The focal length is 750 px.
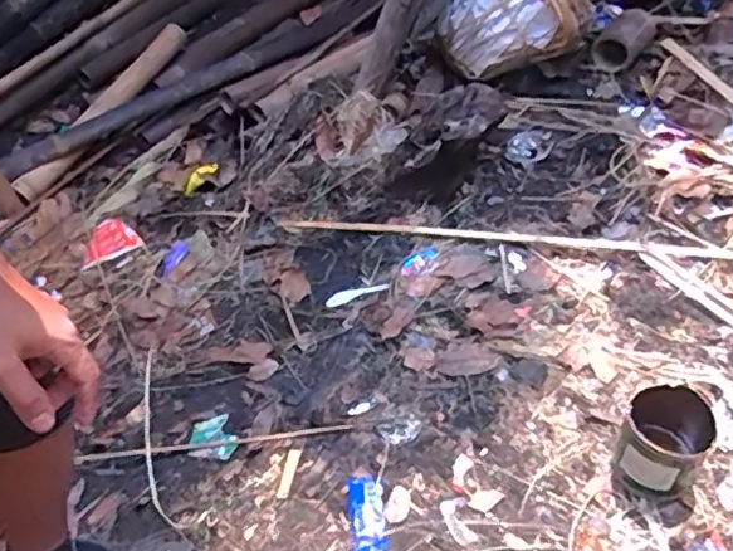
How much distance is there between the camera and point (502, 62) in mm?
1572

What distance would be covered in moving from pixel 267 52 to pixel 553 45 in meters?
0.875

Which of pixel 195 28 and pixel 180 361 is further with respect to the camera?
pixel 195 28

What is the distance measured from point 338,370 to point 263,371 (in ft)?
0.436

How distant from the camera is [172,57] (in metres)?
2.145

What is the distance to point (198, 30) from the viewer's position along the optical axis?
231.2 centimetres

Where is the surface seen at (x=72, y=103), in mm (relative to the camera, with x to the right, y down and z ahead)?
(-825, -480, 2093)

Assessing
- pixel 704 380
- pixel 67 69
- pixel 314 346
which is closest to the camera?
pixel 704 380

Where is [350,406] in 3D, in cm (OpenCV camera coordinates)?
(-2.6, 20.3, 115.4)

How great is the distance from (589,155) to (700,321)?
438mm

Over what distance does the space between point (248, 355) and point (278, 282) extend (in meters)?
0.197

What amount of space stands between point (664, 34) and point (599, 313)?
83.9cm

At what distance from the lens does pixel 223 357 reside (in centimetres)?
132.0

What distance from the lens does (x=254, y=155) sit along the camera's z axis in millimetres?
1645

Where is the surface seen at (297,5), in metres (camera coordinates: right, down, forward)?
(-0.215, -0.833, 2.335)

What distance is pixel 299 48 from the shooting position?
214.8 cm

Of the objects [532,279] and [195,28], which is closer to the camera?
[532,279]

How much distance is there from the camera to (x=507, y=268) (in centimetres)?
128.8

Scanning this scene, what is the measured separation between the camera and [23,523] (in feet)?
2.683

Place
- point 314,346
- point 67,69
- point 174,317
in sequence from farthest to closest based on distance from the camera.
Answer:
point 67,69
point 174,317
point 314,346

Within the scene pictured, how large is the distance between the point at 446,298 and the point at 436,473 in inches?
12.86

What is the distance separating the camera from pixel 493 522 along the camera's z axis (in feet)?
3.190

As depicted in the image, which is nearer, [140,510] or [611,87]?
[140,510]
